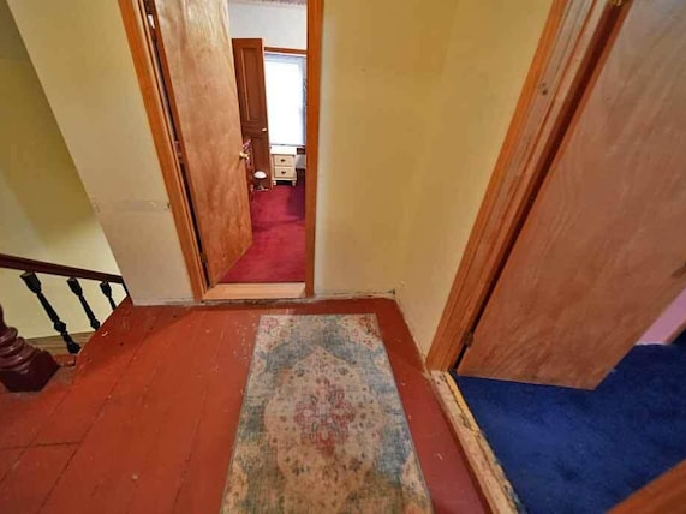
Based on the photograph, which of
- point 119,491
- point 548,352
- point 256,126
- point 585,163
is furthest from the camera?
point 256,126

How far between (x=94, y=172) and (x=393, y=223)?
5.60 feet

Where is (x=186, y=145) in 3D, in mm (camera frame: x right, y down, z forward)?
(-888, -628, 1508)

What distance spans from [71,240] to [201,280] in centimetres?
153

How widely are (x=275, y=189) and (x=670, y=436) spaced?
4386mm

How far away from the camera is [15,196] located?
199cm

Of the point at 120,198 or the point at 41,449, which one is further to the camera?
the point at 120,198

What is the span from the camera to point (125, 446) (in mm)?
1128

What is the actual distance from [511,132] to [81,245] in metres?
3.30

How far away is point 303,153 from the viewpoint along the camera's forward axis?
14.9 feet

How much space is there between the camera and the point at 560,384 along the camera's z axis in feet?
4.57

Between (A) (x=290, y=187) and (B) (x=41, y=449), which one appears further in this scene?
(A) (x=290, y=187)

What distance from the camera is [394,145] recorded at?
1518 millimetres

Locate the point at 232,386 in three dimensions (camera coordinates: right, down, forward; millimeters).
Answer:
(-576, 669, 1385)

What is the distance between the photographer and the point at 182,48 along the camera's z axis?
4.58 ft

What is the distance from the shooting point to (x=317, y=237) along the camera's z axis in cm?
180

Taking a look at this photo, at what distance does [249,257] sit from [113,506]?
1765 mm

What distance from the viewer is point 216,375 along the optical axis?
143cm

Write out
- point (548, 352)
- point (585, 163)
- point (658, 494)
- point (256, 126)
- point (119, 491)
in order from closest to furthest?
point (658, 494)
point (585, 163)
point (119, 491)
point (548, 352)
point (256, 126)

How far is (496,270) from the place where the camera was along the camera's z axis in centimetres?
113

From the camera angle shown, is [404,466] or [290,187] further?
[290,187]

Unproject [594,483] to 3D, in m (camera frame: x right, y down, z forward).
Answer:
(0.96, 0.87, 1.07)

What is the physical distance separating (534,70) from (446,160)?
52 centimetres
